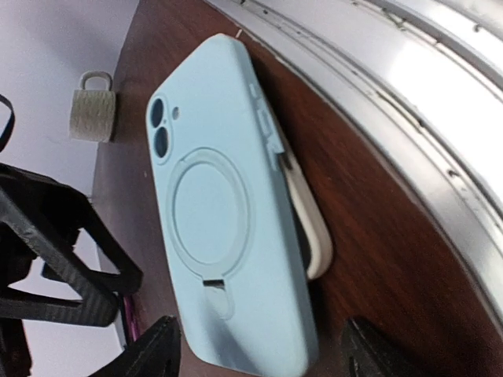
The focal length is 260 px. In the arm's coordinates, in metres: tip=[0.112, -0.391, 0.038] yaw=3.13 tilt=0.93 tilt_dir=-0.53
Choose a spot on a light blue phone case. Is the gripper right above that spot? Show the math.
Light blue phone case: at (236, 269)
Going straight down, the gripper lands at: (261, 333)
Gap right in the image ≈ -0.008 m
Gap up in the image ≈ 0.026 m
Image right, in the arm's axes = (cos(yaw), sin(yaw)) = (cos(3.13), sin(3.13)) = (-1.000, 0.012)
Image up, in the arm's axes = (-sin(yaw), cos(yaw)) = (-0.012, -1.000)
Move = gap right × image right + gap up × image up = -0.008 × (-1.000, 0.012) + 0.026 × (-0.012, -1.000) = (0.008, -0.026) m
Goal = tip + move = (0.112, -0.391) + (0.008, -0.026) = (0.120, -0.417) m
Length of the move = √(0.008² + (-0.026)²) = 0.027 m
Lined up (within 0.02 m)? 0.027 ≥ 0.02, so no
